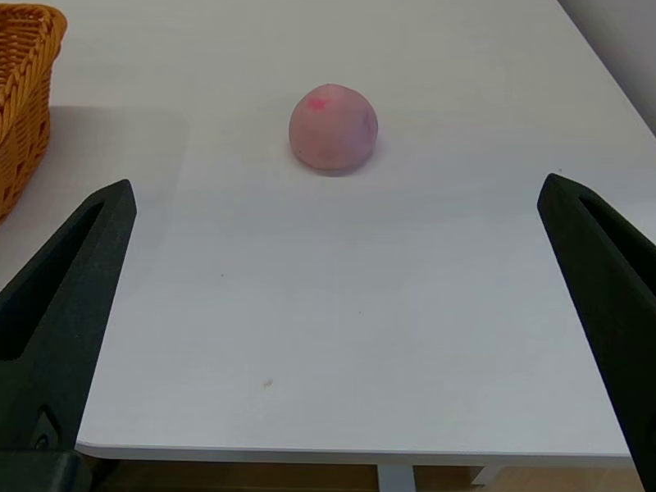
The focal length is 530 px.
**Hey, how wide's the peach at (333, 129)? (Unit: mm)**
roughly 61 mm

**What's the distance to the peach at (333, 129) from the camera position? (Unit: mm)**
roughly 350 mm

